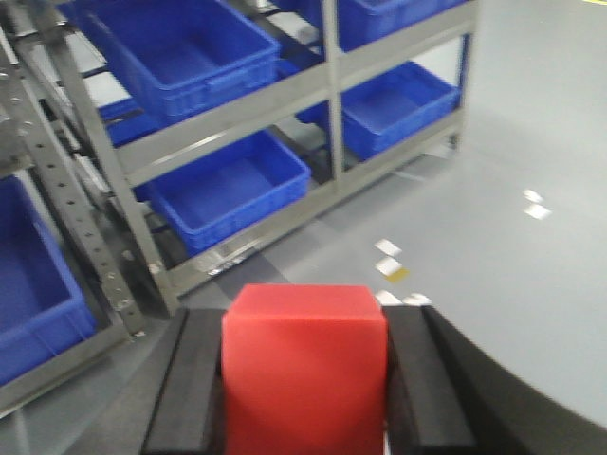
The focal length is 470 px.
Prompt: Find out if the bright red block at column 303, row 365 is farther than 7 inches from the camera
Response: no

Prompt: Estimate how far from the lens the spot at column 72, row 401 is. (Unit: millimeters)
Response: 1262

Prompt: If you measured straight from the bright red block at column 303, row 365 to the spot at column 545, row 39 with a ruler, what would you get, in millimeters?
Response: 2832

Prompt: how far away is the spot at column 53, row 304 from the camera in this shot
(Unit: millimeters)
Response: 1282

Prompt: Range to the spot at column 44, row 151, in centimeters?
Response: 94.9

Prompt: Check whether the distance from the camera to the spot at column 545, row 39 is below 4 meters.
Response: yes

